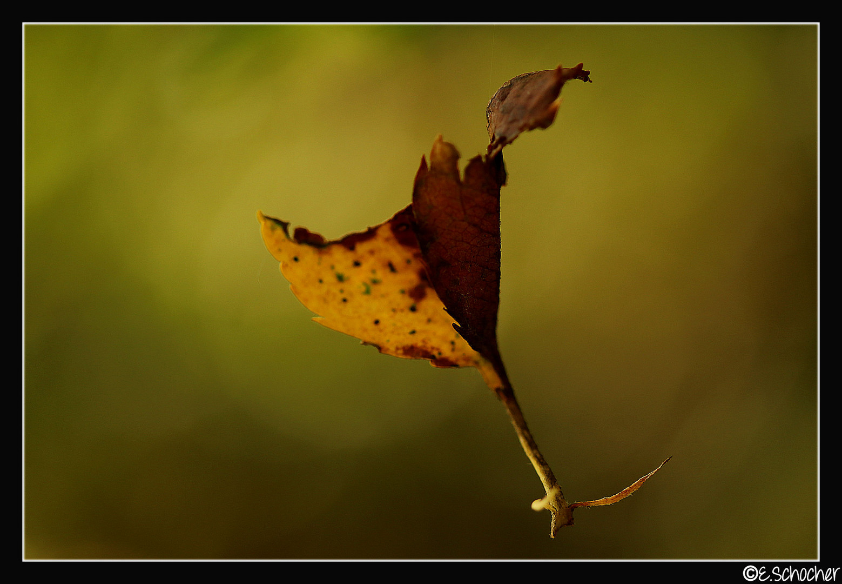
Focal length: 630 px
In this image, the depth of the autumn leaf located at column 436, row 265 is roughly 6.1 cm.
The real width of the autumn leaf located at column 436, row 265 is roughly 2.1 cm.
